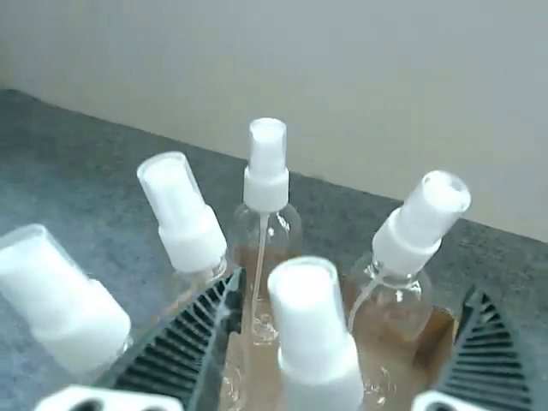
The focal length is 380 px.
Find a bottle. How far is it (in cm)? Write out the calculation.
Location: (387, 288)
Edge pixels: (348, 272), (433, 297)
Apparent size = √((433 − 348)² + (297 − 272)²) = 89 px
Actual size ≈ 4.0 cm
Distance from the camera = focal length × actual size ÷ apparent size = 380 × 4.0 ÷ 89 = 17.1 cm
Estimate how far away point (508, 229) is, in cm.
35.7
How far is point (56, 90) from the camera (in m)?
0.526
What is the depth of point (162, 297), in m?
0.276
